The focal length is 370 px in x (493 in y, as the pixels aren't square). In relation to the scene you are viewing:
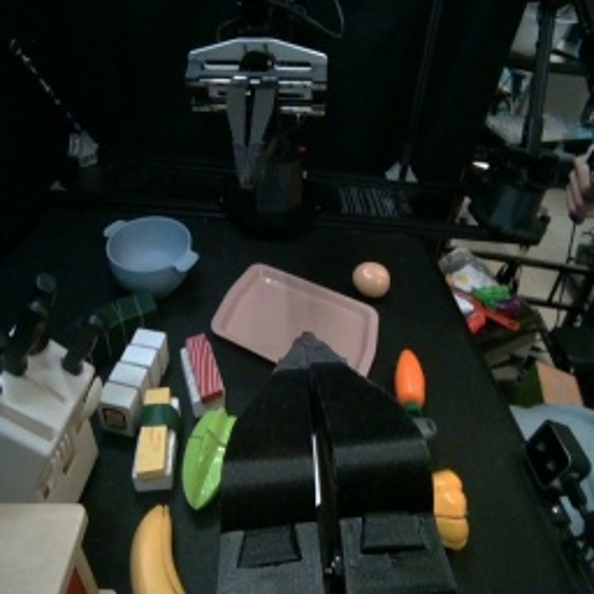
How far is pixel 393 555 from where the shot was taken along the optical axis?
0.231ft

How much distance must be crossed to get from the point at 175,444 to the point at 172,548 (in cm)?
7.1

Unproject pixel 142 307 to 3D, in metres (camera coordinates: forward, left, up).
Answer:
(0.443, 0.190, -0.007)

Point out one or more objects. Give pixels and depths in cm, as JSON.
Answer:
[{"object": "salmon sushi", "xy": [200, 367], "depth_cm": 40.5}, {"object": "pink cutting board", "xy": [298, 314], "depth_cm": 51.3}]

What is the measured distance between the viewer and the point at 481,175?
0.80 metres

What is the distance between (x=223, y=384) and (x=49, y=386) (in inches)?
7.53

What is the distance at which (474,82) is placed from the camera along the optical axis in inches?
29.90

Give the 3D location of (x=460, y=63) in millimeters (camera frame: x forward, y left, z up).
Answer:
(738, -332, 363)

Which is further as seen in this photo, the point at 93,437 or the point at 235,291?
the point at 235,291

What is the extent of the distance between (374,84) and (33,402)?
0.72 m

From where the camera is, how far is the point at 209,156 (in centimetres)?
79.6

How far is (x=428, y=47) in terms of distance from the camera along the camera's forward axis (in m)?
0.72

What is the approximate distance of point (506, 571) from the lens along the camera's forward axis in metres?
0.33

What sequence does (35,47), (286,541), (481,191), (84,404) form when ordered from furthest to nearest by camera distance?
(481,191) → (35,47) → (84,404) → (286,541)

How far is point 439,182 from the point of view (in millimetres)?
851

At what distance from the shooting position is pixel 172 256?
0.54 metres

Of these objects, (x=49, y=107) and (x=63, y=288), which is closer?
(x=63, y=288)

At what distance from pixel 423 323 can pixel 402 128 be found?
422 millimetres
